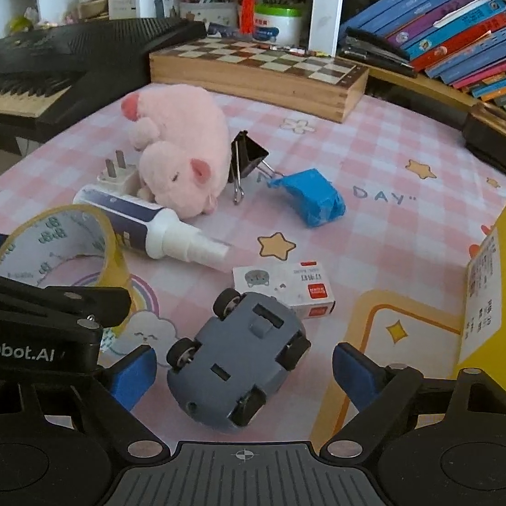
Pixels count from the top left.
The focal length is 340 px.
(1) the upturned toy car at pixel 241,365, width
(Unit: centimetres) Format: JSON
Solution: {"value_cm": 3.9}
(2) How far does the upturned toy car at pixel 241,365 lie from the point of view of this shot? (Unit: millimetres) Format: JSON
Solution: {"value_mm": 127}
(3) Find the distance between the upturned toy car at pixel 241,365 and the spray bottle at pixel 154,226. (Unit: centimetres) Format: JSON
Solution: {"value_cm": 10.4}
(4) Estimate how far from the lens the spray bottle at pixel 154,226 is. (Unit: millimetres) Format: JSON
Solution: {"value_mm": 193}
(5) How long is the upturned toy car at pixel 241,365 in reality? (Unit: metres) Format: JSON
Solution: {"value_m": 0.058}
